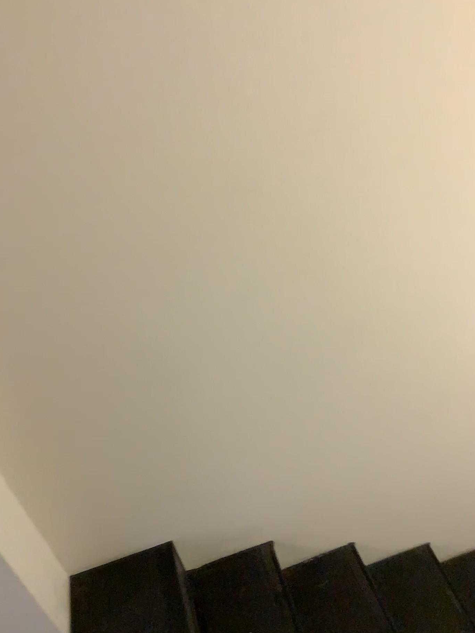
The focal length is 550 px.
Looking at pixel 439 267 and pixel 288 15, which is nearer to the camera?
pixel 288 15

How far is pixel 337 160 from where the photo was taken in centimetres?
107

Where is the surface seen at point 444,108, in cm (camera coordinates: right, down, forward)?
(40, -40, 107)

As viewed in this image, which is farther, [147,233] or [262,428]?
[262,428]

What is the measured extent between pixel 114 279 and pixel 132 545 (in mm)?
840

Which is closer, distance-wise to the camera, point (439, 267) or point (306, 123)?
point (306, 123)

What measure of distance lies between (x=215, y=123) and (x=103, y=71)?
0.20 meters

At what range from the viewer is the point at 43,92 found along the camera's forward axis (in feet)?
2.85

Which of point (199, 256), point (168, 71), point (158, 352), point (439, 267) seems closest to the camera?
point (168, 71)

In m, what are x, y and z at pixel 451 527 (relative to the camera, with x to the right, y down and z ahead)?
(0.76, 0.75, 1.98)

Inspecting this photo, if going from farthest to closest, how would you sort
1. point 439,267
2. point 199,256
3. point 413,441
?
point 413,441 > point 439,267 > point 199,256

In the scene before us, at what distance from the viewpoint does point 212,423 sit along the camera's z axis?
1.37 m

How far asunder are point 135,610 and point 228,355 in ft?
2.35

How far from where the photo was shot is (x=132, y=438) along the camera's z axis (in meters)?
1.32

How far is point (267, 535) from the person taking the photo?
1.69 m

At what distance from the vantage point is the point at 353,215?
1148 mm

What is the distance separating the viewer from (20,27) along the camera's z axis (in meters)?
0.82

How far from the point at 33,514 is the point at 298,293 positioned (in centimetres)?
85

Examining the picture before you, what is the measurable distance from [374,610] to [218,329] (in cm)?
104

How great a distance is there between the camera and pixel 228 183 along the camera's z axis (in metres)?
1.04

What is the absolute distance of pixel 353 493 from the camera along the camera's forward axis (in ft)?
5.56

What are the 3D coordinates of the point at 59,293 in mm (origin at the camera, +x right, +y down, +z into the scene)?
(-341, -45, 1063)

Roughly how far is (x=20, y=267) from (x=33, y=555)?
720 mm
